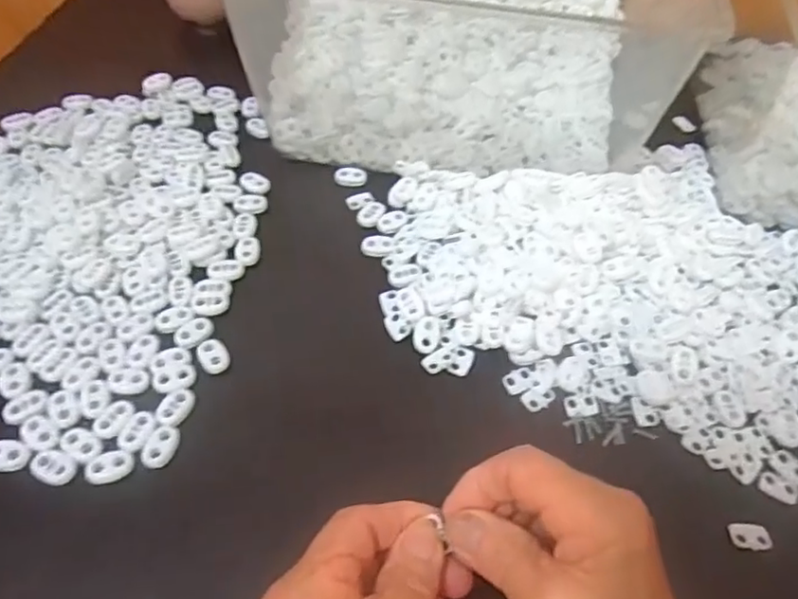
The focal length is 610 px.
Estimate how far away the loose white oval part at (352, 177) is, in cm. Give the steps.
Edges: (333, 176), (367, 176)
Physical size ≈ 2.5 cm
Size in pixels = 367 − 333 = 34 px
Distance = focal length × physical size / size in pixels = 610 × 2.5 / 34 = 44.9 cm
